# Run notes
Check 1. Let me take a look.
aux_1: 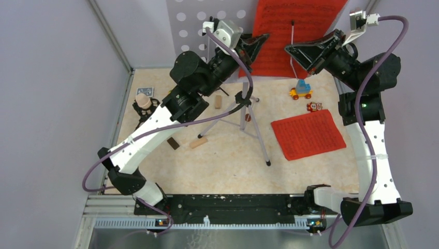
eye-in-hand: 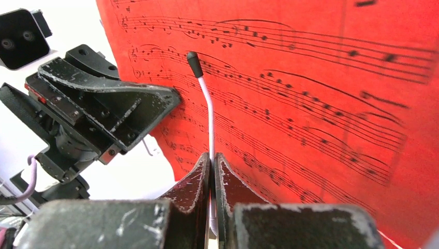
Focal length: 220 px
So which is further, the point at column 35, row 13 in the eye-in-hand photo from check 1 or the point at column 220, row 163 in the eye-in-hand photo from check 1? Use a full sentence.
Of the point at column 35, row 13 in the eye-in-hand photo from check 1 and the point at column 220, row 163 in the eye-in-hand photo from check 1, the one sitting further away is the point at column 35, row 13 in the eye-in-hand photo from check 1.

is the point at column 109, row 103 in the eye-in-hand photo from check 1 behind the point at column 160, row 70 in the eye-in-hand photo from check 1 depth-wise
Yes

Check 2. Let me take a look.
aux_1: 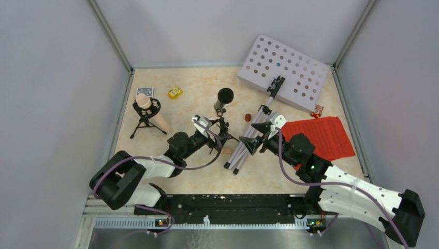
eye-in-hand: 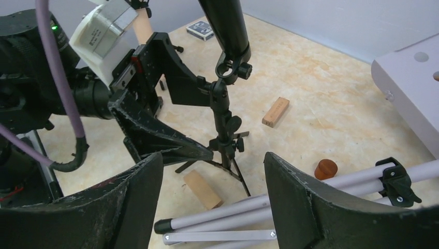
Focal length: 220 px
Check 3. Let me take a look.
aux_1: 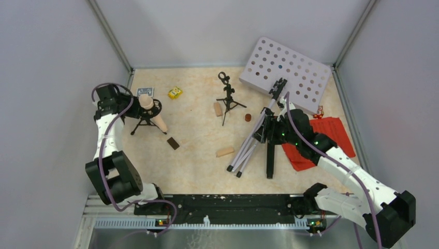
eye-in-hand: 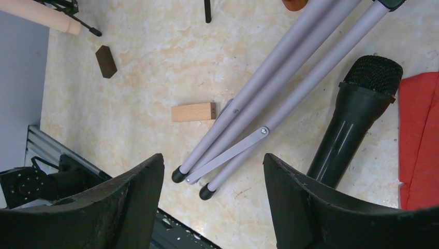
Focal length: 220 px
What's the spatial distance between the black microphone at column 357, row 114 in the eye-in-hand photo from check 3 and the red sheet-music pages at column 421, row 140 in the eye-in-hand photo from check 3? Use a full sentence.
The vector from the black microphone at column 357, row 114 in the eye-in-hand photo from check 3 to the red sheet-music pages at column 421, row 140 in the eye-in-hand photo from check 3 has a length of 0.073 meters.

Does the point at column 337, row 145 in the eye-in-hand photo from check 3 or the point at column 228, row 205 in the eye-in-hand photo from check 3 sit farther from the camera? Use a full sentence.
For the point at column 337, row 145 in the eye-in-hand photo from check 3 versus the point at column 228, row 205 in the eye-in-hand photo from check 3, the deeper object is the point at column 228, row 205 in the eye-in-hand photo from check 3.

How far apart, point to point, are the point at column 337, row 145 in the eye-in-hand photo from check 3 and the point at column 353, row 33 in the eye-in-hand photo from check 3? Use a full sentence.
As the crow flies, the point at column 337, row 145 in the eye-in-hand photo from check 3 to the point at column 353, row 33 in the eye-in-hand photo from check 3 is 0.103 meters.

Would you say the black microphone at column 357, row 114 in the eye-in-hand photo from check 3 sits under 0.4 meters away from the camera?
Yes

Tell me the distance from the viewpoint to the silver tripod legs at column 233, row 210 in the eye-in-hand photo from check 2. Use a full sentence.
The silver tripod legs at column 233, row 210 in the eye-in-hand photo from check 2 has a depth from the camera of 0.299 meters.

